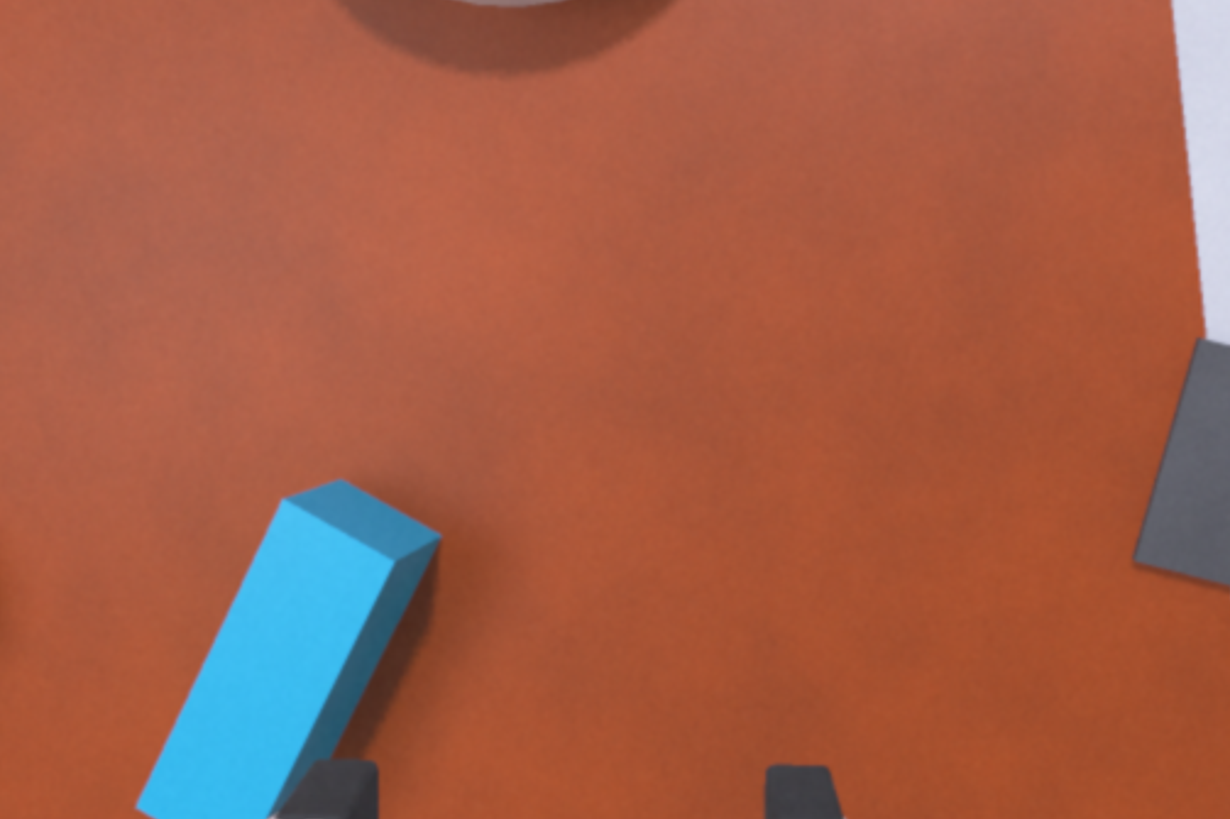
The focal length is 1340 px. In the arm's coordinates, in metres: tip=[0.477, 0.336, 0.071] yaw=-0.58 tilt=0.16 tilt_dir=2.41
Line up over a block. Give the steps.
Block: at (287, 661)
Spot straight below the gripper: (741, 529)
Gap right in the picture ≈ -0.095 m
Gap up in the picture ≈ -0.029 m
Picture right, in the arm's axes = (cos(yaw), sin(yaw)) = (cos(-0.58), sin(-0.58)) = (0.836, -0.548)
Picture up, in the arm's axes = (-sin(yaw), cos(yaw)) = (0.548, 0.836)
Move = gap right · picture right + gap up · picture up = -0.095 · (0.836, -0.548) + (-0.029) · (0.548, 0.836) = (-0.095, 0.028) m
New position = tip + move = (0.477, 0.336) + (-0.095, 0.028) = (0.382, 0.364) m
Distance to move = √((-0.095)² + 0.028²) = 0.099 m
Already lined up (within 0.02 m)? 0.099 ≥ 0.02, so no
